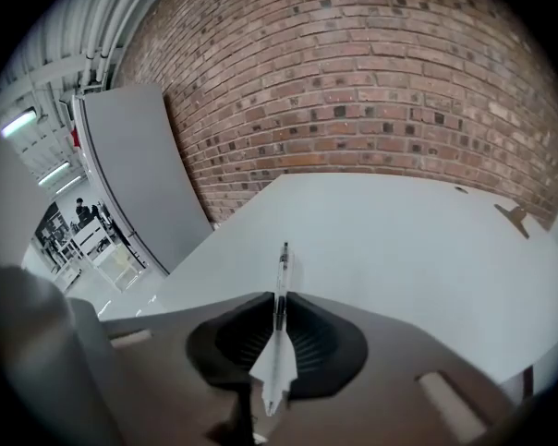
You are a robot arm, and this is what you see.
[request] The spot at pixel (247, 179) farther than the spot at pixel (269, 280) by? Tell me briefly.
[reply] 57.5 cm behind.
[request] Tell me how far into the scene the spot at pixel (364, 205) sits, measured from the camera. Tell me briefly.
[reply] 31.7 cm or so.
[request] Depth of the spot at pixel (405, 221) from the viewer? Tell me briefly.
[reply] I'd say 24.3 cm.
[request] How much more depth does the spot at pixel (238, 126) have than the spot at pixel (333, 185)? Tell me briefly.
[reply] Around 16.3 cm, I think.
